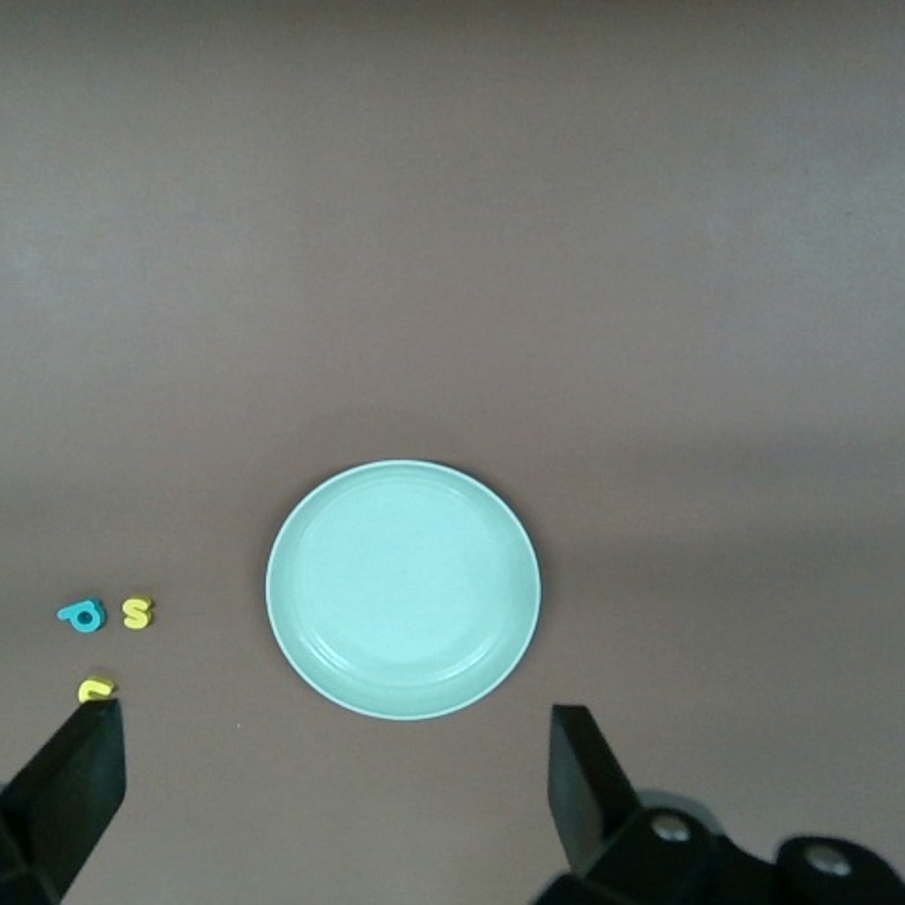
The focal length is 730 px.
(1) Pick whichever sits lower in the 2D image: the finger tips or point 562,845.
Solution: Point 562,845.
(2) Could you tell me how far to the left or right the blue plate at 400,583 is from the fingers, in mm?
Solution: Right 22 mm.
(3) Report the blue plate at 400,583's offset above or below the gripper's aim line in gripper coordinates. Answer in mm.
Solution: Down 81 mm.
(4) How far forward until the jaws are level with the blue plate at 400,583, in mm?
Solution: Roughly 379 mm.
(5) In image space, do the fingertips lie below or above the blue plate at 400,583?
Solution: Below.
